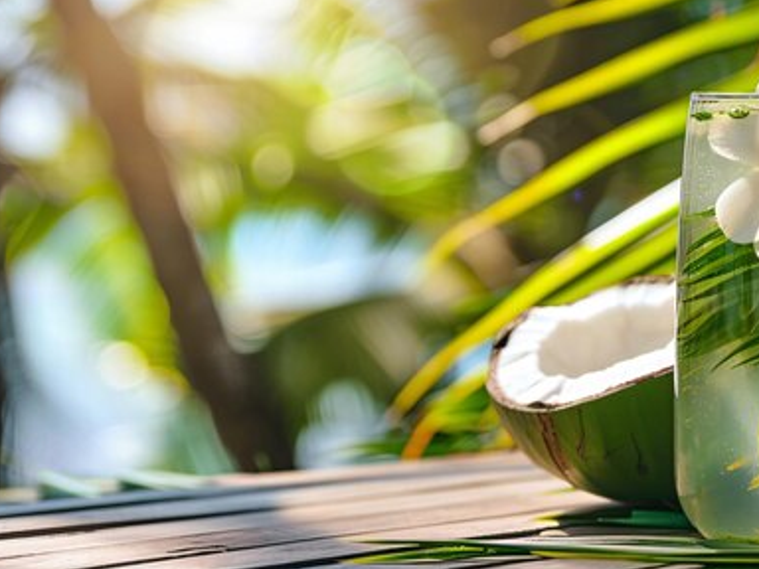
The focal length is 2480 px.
Tell me the distance from the viewpoint to the halved coconut near (595, 390).
1. 0.785 m 2. 0.505 m 3. 1.220 m 4. 0.325 m
1
